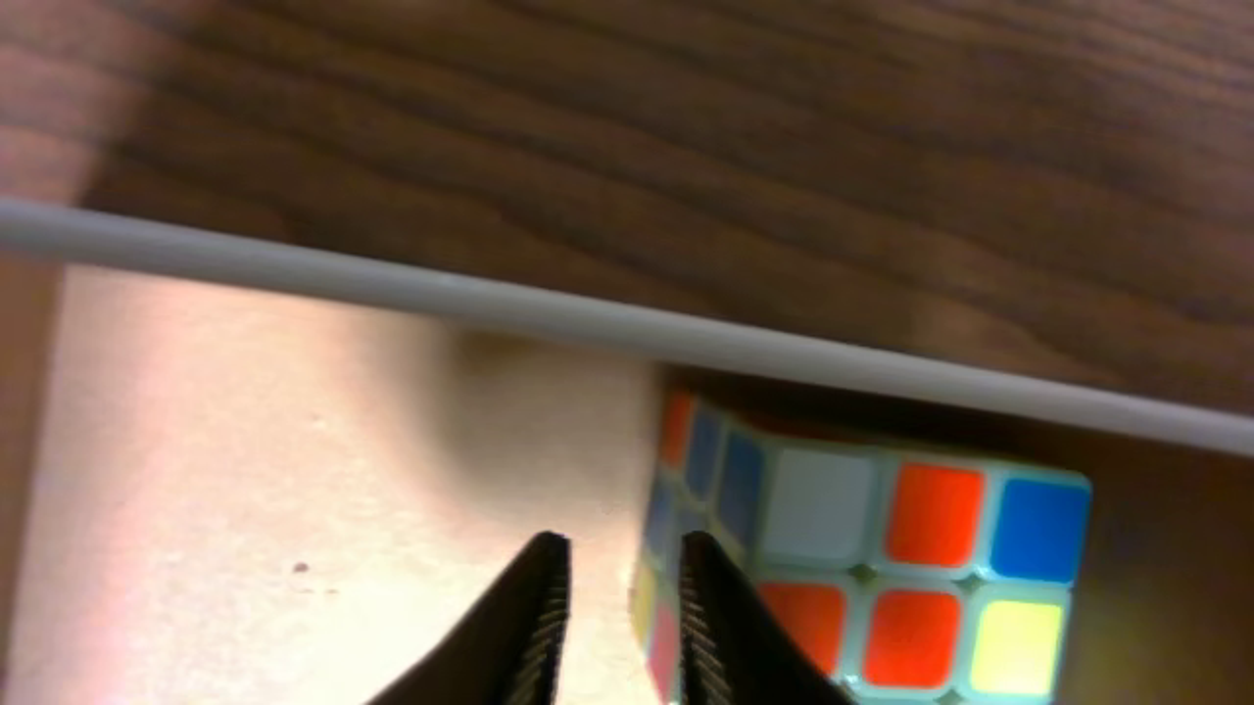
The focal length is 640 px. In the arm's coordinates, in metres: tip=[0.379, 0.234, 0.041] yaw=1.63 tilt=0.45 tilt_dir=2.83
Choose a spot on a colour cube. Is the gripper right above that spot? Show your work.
Colour cube: pixel (904, 545)
Spot straight below the gripper: (583, 501)
Offset right in the picture: about 0.043 m
Offset up in the picture: about 0.004 m
Picture right, in the arm's axes = (cos(yaw), sin(yaw)) = (cos(1.63), sin(1.63)) = (-0.059, 0.998)
Picture up, in the arm's axes = (-sin(yaw), cos(yaw)) = (-0.998, -0.059)
Move = offset right * picture right + offset up * picture up = 0.043 * (-0.059, 0.998) + 0.004 * (-0.998, -0.059) = (-0.007, 0.043) m
New position = tip + move = (0.379, 0.234) + (-0.007, 0.043) = (0.372, 0.277) m
Length of the move = sqrt((-0.007)^2 + 0.043^2) = 0.044 m
Lined up (within 0.02 m)? 0.044 >= 0.02, so no
